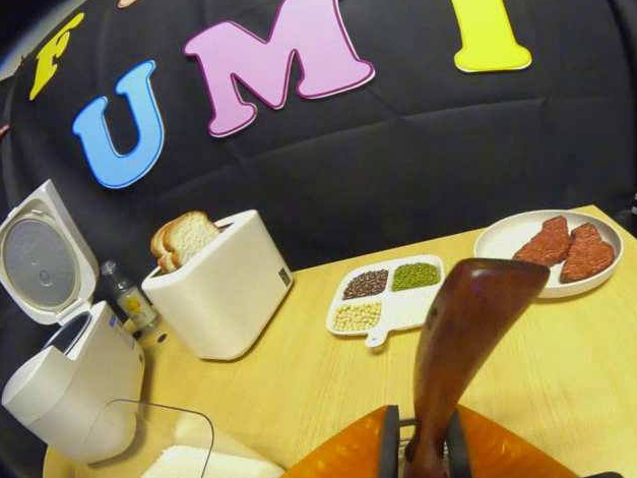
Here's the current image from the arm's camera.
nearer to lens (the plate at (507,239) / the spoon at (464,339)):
the spoon
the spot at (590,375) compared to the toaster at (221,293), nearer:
the spot at (590,375)
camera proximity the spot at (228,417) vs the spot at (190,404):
the spot at (228,417)
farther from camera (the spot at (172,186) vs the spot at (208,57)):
the spot at (172,186)
